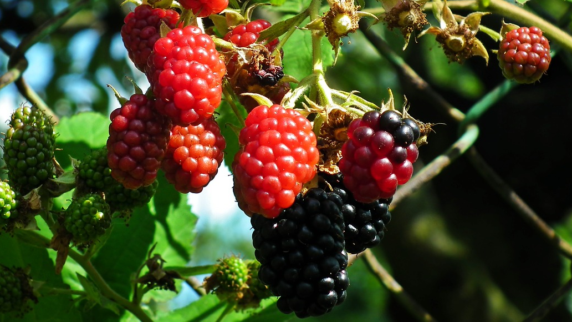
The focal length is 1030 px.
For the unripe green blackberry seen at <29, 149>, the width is 0.4 inches.
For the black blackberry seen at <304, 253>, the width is 0.7 inches.
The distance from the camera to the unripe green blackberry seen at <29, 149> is 8.8 inches.
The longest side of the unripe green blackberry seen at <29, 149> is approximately 0.7 inches.
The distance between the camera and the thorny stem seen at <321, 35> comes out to 9.0 inches.
